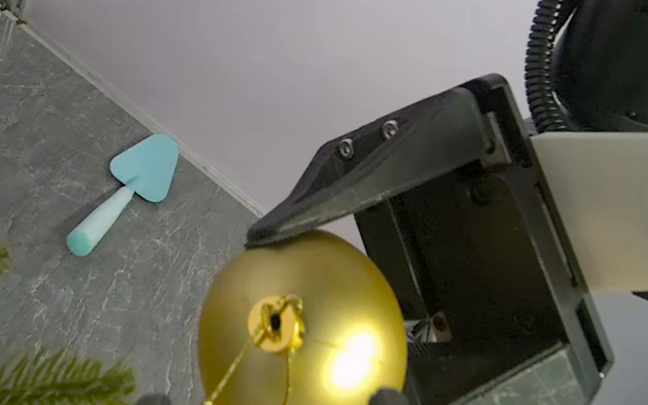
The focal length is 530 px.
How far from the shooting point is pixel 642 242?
0.161 m

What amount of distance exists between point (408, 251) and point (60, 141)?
1.655ft

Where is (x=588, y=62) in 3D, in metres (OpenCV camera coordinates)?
(0.096, -0.050, 0.206)

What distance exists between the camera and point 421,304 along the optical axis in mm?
201

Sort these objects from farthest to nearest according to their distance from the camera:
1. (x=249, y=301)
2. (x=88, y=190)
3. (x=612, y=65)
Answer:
(x=88, y=190)
(x=612, y=65)
(x=249, y=301)

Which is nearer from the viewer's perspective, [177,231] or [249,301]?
[249,301]

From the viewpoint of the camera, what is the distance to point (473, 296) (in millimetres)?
192

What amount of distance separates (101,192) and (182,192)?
10.0 cm

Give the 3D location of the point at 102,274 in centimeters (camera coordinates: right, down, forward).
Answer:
(-21.7, 6.5, 51.5)

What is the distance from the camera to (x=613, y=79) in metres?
0.205

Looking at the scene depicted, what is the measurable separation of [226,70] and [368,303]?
55.4 centimetres

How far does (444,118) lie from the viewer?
0.167 meters

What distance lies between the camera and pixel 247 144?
2.301ft

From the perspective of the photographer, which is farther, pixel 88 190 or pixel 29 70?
pixel 29 70

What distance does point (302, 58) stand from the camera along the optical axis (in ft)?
2.022

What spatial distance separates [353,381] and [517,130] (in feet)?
0.316

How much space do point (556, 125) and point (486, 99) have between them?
4.7 centimetres

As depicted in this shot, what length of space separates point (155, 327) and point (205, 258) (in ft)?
0.334

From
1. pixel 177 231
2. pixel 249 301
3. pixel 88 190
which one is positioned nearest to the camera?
pixel 249 301

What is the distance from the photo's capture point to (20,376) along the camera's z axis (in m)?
0.136

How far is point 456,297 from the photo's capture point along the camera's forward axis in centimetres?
19.6

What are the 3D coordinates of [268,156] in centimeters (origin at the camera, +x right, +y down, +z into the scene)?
(-7.4, -5.8, 69.4)
